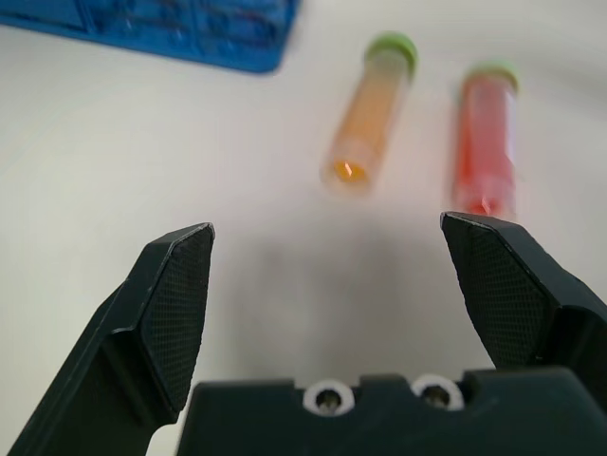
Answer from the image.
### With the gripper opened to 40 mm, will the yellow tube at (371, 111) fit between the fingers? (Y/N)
Y

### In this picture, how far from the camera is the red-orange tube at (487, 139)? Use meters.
0.199 m

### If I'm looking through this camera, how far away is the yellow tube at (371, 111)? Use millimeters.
206 mm

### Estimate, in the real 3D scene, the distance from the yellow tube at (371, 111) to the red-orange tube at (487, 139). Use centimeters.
6.3 cm

